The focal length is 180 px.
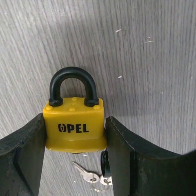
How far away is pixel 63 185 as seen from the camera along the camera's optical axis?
216mm

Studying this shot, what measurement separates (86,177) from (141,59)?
0.487 feet

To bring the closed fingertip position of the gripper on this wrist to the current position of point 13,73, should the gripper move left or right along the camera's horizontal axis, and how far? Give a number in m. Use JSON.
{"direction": "left", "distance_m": 0.052}

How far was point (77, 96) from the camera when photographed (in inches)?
5.88

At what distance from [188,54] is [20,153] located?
127mm

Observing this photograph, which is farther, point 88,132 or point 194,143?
point 194,143

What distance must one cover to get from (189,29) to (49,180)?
210mm

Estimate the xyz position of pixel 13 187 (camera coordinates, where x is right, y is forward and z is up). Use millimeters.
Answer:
(-35, 70, -38)

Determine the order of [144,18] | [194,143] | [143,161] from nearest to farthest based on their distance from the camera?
[143,161] → [144,18] → [194,143]

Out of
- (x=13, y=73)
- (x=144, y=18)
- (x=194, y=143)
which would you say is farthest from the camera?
(x=194, y=143)

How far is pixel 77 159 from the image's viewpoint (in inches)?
7.51

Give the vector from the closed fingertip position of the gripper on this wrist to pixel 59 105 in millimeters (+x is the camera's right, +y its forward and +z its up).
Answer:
(-11, -18, 12)

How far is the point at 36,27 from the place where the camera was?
121 millimetres

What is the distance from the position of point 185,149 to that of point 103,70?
115mm

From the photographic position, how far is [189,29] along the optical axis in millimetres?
123

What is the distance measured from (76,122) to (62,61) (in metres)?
0.048

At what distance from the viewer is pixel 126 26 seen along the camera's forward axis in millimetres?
122

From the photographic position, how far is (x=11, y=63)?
0.135 m

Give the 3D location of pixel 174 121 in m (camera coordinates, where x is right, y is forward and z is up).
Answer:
(0.067, 0.162, -0.021)

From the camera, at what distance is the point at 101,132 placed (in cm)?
13.2

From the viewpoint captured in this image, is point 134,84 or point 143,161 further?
point 134,84

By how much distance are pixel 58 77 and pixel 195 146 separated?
14.6cm

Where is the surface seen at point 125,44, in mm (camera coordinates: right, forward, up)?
(19, 128, 38)

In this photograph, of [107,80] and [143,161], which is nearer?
[143,161]

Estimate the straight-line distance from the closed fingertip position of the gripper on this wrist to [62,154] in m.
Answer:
0.062

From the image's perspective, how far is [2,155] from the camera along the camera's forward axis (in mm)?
61

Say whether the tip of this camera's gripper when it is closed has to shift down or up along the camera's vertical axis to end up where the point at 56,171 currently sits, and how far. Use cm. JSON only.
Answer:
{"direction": "down", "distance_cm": 6.9}
